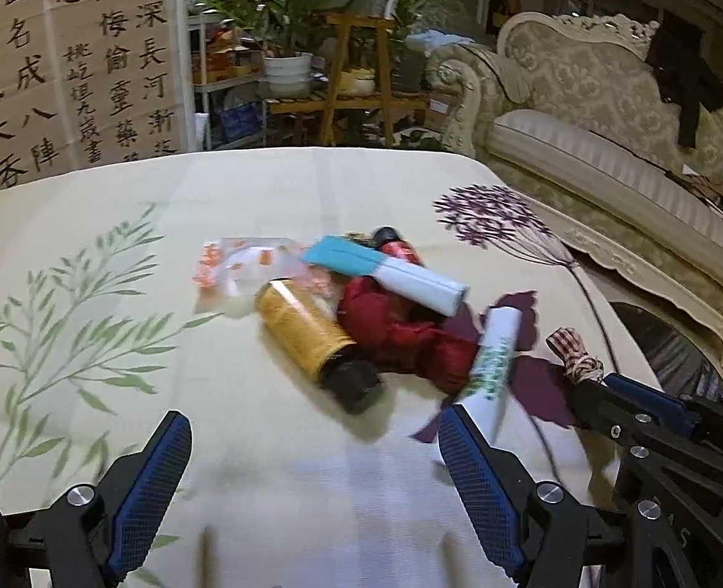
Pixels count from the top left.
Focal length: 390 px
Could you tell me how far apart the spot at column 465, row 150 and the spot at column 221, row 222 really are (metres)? 1.463 metres
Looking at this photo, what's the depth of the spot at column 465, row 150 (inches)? 59.1 inches
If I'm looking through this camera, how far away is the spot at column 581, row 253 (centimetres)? 148.8 centimetres
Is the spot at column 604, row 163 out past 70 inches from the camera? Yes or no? no
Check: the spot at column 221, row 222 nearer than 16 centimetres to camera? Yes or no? no
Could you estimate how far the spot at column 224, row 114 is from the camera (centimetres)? 120.7 centimetres
